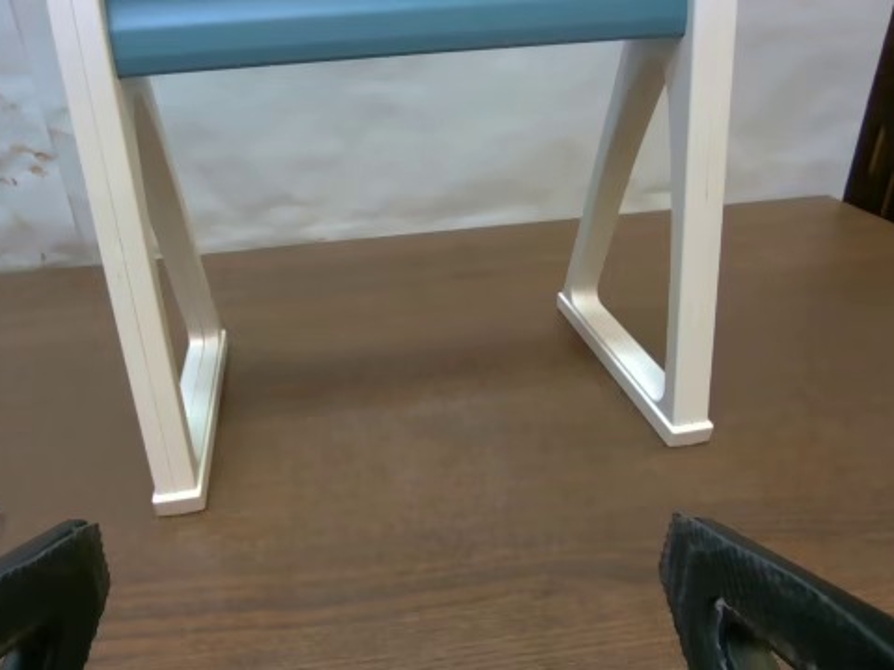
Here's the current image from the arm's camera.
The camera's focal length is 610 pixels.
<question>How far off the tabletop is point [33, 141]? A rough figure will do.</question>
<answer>122 mm.</answer>
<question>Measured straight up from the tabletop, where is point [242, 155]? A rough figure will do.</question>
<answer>91 mm.</answer>
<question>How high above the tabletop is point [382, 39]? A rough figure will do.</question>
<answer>217 mm.</answer>
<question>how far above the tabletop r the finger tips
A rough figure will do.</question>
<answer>172 mm.</answer>
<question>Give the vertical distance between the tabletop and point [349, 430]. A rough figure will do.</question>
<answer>0 mm.</answer>
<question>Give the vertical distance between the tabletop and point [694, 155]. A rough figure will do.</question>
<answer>159 mm.</answer>
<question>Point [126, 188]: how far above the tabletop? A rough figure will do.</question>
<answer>167 mm.</answer>
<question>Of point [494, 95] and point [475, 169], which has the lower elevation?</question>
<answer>Point [475, 169].</answer>
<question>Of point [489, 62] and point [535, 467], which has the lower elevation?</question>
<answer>Point [535, 467].</answer>
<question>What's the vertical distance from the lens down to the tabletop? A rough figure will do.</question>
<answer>251 mm.</answer>
